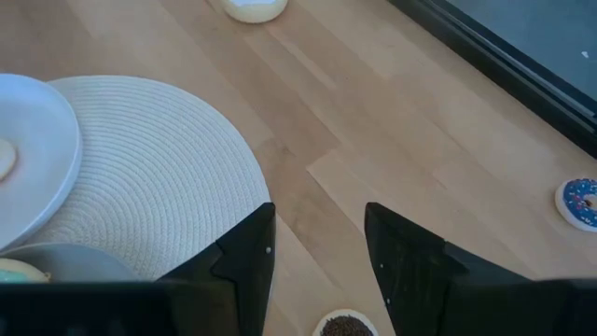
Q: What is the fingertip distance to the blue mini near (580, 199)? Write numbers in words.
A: Two hundred ninety-eight millimetres.
